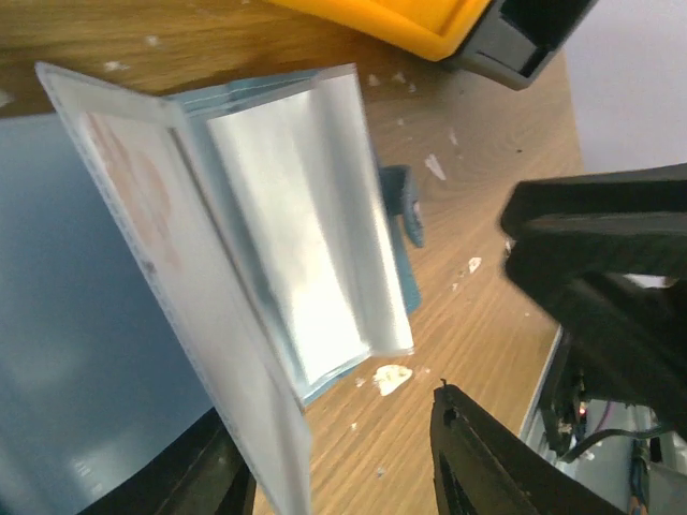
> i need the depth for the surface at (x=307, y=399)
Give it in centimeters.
14.3 centimetres
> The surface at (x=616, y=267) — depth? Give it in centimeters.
8.6 centimetres
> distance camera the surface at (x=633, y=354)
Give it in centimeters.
9.2 centimetres
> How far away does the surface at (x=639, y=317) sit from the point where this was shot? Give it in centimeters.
10.0 centimetres
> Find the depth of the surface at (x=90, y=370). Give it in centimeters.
9.7 centimetres
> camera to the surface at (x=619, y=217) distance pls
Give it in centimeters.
9.1 centimetres
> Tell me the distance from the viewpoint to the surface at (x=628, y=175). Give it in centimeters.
10.6 centimetres
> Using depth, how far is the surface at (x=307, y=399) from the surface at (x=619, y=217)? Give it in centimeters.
10.6 centimetres
